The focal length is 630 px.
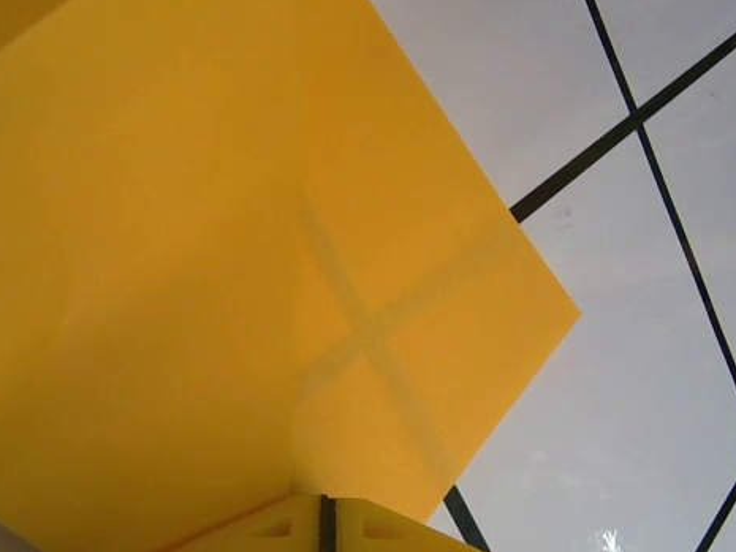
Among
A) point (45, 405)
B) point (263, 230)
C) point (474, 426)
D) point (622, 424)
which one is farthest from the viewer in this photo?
point (622, 424)

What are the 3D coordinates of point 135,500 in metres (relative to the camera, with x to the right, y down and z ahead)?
(-0.030, 0.029, 0.077)

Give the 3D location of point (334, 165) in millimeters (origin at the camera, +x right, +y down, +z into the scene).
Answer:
(-6, -18, 103)

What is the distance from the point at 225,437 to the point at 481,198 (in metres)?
0.07

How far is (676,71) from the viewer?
0.18 m

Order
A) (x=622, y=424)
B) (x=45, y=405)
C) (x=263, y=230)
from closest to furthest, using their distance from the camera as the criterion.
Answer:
(x=45, y=405) → (x=263, y=230) → (x=622, y=424)

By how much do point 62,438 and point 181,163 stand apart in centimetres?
3.9

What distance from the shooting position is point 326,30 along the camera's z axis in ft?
0.35

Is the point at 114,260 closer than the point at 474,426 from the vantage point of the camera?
Yes

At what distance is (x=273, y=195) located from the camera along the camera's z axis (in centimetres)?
9.4

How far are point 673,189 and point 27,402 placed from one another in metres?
0.16

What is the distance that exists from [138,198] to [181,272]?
0.037 ft

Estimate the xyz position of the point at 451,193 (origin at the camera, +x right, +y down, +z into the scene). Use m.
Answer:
(0.016, -0.015, 0.120)

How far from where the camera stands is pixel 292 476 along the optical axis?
0.09m

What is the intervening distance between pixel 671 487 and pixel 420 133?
0.351 feet

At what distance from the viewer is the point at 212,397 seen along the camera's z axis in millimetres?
84

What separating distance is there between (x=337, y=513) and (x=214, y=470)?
0.02 metres

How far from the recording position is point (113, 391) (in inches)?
2.99

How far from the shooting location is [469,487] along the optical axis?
0.377 ft

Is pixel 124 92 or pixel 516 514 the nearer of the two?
pixel 124 92

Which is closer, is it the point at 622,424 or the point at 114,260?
the point at 114,260

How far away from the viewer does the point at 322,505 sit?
8.6 centimetres

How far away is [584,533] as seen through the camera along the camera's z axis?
13.3 centimetres
